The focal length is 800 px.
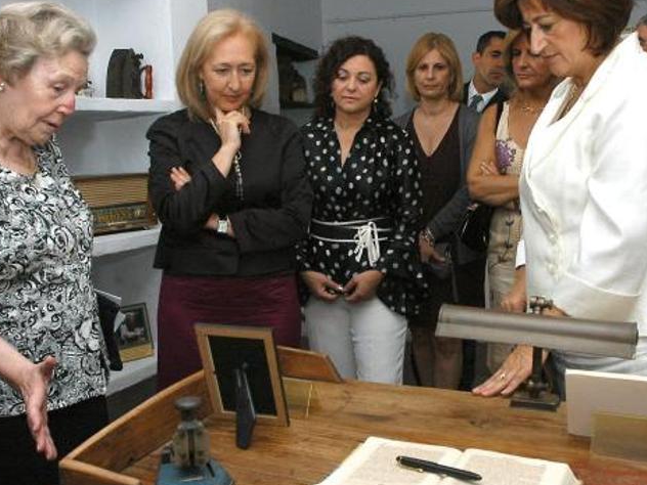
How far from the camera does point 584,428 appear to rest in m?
1.36

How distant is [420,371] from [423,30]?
12.3ft

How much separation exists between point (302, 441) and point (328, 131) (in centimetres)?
144

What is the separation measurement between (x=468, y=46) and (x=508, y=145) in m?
3.73

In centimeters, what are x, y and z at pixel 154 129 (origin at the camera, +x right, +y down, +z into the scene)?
(-49, -33, 231)

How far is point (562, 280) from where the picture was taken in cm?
154

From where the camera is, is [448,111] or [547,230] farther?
[448,111]

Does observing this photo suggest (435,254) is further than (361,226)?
Yes

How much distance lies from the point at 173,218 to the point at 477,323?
3.46 ft

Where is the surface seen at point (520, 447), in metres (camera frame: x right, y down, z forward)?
(0.33, 0.34, 1.34)

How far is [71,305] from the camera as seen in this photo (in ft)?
5.37

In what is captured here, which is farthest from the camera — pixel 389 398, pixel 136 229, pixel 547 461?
pixel 136 229

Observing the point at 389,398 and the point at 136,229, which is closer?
the point at 389,398

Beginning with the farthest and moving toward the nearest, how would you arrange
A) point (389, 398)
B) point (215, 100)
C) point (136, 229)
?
point (136, 229), point (215, 100), point (389, 398)

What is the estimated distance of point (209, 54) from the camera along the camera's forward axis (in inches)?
88.9

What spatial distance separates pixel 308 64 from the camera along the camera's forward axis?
6.08 metres

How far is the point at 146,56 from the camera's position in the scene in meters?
3.27

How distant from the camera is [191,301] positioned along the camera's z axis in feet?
7.35

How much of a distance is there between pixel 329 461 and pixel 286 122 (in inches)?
51.5

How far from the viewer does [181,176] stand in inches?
86.8

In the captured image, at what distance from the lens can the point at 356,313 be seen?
259 cm

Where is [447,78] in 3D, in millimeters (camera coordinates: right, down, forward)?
(505, -667, 3247)

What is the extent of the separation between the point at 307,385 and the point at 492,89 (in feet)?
10.2
